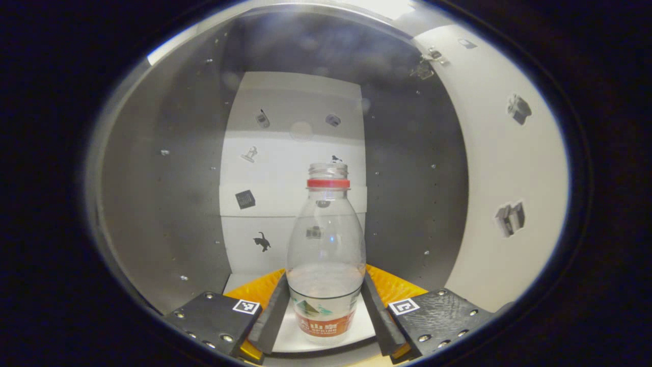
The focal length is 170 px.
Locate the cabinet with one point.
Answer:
(168, 214)

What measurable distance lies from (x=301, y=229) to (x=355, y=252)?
4.1 centimetres

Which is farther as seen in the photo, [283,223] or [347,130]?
[347,130]

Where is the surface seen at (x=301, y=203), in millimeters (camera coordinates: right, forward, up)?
(-55, 368, -46)

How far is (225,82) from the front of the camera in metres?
0.22

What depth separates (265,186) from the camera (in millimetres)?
346

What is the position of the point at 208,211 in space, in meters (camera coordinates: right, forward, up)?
(-0.216, 0.239, -0.053)

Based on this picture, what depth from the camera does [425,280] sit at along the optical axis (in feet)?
0.66

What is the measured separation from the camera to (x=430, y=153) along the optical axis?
0.23 metres

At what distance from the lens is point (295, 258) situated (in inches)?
4.03

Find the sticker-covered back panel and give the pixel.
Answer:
(293,168)

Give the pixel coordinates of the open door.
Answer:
(501, 168)

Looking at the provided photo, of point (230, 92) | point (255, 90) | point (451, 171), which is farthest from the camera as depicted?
point (255, 90)

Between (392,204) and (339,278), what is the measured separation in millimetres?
263

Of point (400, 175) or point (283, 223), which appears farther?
point (283, 223)

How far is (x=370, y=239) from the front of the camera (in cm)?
38.8

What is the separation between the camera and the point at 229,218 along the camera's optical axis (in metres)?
0.32

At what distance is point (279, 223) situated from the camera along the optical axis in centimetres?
35.3

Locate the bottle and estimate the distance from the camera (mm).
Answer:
(326, 255), 96 mm

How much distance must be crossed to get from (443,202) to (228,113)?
487 millimetres

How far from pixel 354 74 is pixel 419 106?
264mm
